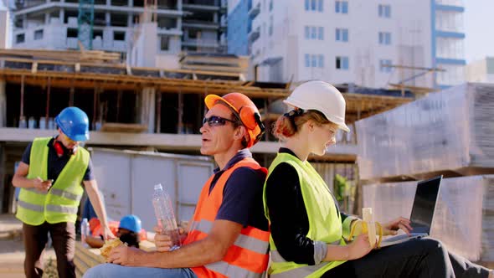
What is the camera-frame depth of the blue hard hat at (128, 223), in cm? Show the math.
Opposite edges: (119, 220), (141, 227)
True size across the line of sight ~ 30.6 cm
Size in the image = sqrt((141 - 119)**2 + (227 - 220)**2) = 23 px
Focal length ~ 570 px
Depth = focal length * true size / size in the image = 570 * 30.6 / 23 = 758.3 cm
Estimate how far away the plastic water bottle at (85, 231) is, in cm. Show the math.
Opposite edges: (85, 218), (85, 244)
True size across the line of sight ~ 36.0 cm
Size in the image = 244 - 218 = 26 px
Depth = focal length * true size / size in the image = 570 * 36.0 / 26 = 789.2 cm
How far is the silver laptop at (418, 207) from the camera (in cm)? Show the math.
Opposite edges: (441, 175), (399, 242)
True size across the line of sight ~ 35.3 cm
Size in the image = sqrt((441 - 399)**2 + (242 - 175)**2) = 79 px
Depth = focal length * true size / size in the image = 570 * 35.3 / 79 = 254.7 cm
